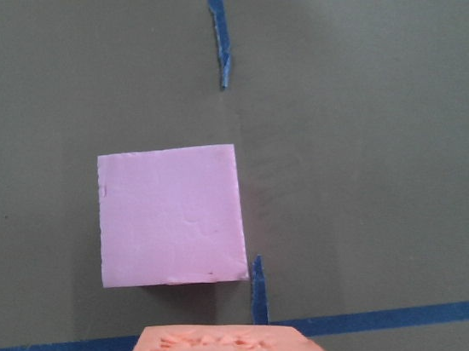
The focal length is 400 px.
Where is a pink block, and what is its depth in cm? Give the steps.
Location: (170, 212)
Endpoints: (100, 223), (240, 211)
Size in pixels = sqrt((240 - 100)**2 + (223 - 211)**2) = 141 px
Real size ~ 6.0 cm
Distance = focal length * real size / size in pixels = 400 * 6.0 / 141 = 17.0 cm
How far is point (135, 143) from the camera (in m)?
0.236
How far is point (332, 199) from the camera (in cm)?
22.3
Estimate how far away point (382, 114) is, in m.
0.230
